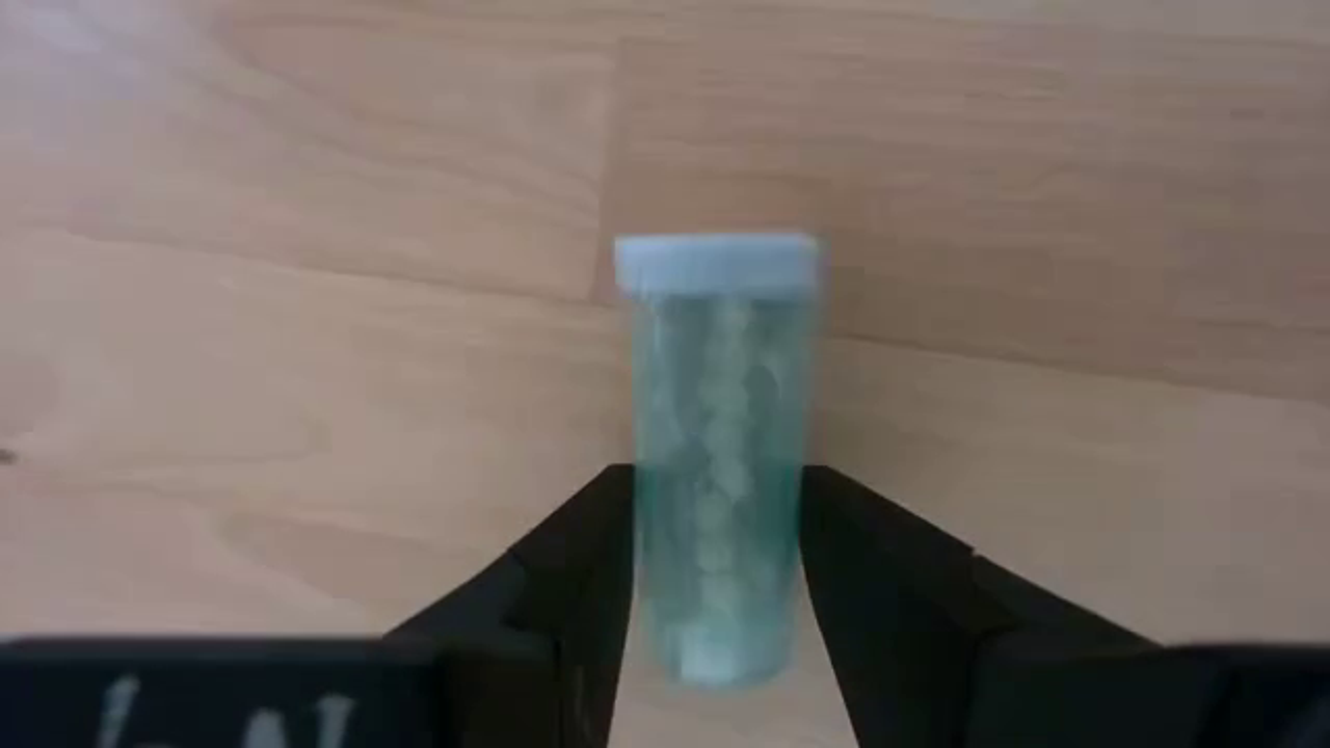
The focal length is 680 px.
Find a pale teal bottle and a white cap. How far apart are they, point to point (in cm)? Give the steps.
Pale teal bottle: at (722, 287), depth ≈ 9.6 cm
White cap: at (759, 266), depth ≈ 9.6 cm
Gap across the image ≈ 0.6 cm
Depth gap = 9.6 - 9.6 = 0.0 cm
Distance = √(gap across the image² + depth gap²) = √(0.6² + 0.0²) = 0.6 cm
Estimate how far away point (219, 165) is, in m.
0.113
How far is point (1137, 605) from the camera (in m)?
0.106
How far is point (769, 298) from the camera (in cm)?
9.7
